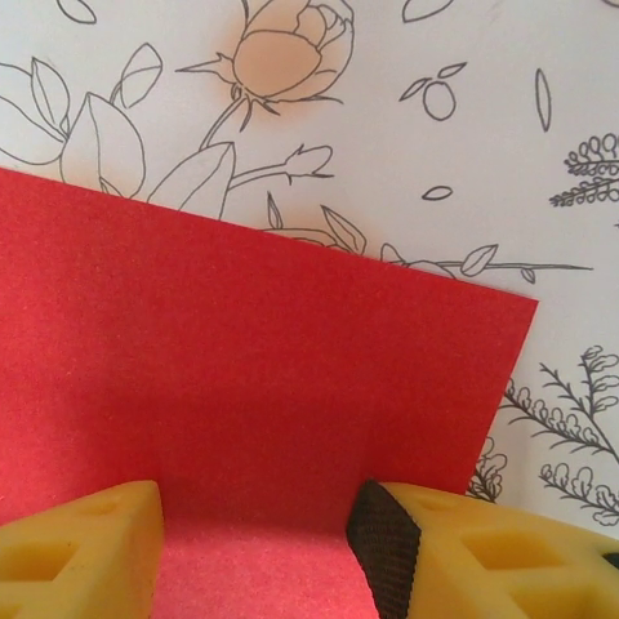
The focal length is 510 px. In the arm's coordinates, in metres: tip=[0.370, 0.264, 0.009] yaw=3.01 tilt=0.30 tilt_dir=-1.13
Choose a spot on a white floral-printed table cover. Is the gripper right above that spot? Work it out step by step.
White floral-printed table cover: pixel (479, 141)
Where the gripper would land: (269, 500)
Offset right in the image ~ 0.033 m
Offset up in the image ~ 0.062 m
Image right, in the arm's axes = (cos(yaw), sin(yaw)) = (cos(3.01), sin(3.01)) = (-0.991, 0.131)
Image up, in the arm's axes = (-sin(yaw), cos(yaw)) = (-0.131, -0.991)
Move = offset right * image right + offset up * image up = 0.033 * (-0.991, 0.131) + 0.062 * (-0.131, -0.991) = (-0.041, -0.057) m
New position = tip + move = (0.370, 0.264) + (-0.041, -0.057) = (0.329, 0.207) m
Distance to move = sqrt((-0.041)**2 + (-0.057)**2) = 0.070 m
Lined up (within 0.02 m)? 0.070 >= 0.02, so no
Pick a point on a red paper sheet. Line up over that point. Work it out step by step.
Red paper sheet: pixel (246, 368)
Where the gripper would land: (269, 500)
Offset right in the image ~ -0.002 m
Offset up in the image ~ 0.026 m
Image right, in the arm's axes = (cos(yaw), sin(yaw)) = (cos(3.01), sin(3.01)) = (-0.991, 0.131)
Image up, in the arm's axes = (-sin(yaw), cos(yaw)) = (-0.131, -0.991)
Move = offset right * image right + offset up * image up = -0.002 * (-0.991, 0.131) + 0.026 * (-0.131, -0.991) = (-0.001, -0.026) m
New position = tip + move = (0.370, 0.264) + (-0.001, -0.026) = (0.369, 0.238) m
Distance to move = sqrt((-0.001)**2 + (-0.026)**2) = 0.026 m
Lined up before the move (within 0.02 m)? 0.026 >= 0.02, so no
